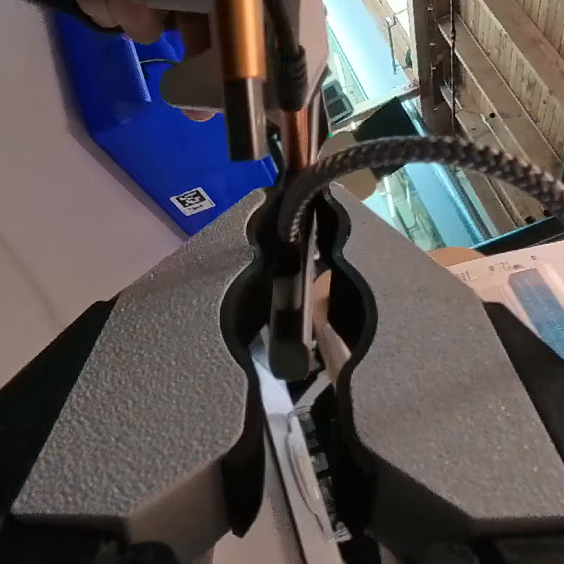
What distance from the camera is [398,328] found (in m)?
0.089

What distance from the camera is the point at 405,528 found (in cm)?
7.1

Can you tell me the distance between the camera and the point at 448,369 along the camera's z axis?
8.2cm

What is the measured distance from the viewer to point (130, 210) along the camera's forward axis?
44.3cm

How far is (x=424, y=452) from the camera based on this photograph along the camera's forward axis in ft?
0.235

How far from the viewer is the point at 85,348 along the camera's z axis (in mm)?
87

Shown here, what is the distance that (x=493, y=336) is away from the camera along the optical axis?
87 millimetres
